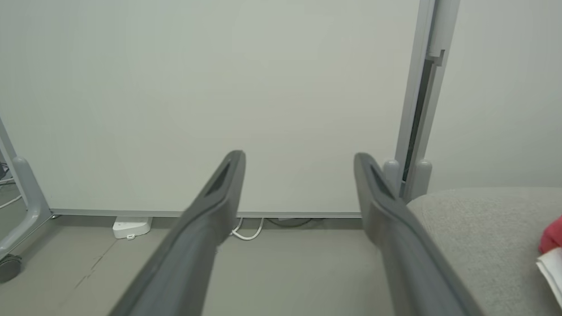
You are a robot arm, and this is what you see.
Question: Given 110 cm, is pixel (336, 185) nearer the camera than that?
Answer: yes

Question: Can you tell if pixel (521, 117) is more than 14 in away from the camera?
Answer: yes

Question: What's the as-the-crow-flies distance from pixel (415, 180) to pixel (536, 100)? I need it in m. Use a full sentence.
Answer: Measured point to point, pixel (415, 180) and pixel (536, 100) are 0.325 m apart.

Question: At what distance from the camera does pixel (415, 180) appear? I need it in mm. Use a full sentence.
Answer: From the lens, pixel (415, 180) is about 687 mm away.

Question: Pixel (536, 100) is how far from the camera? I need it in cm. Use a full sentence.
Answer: Pixel (536, 100) sits 56.3 cm from the camera.

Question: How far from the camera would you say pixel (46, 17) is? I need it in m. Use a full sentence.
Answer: Pixel (46, 17) sits 0.572 m from the camera.

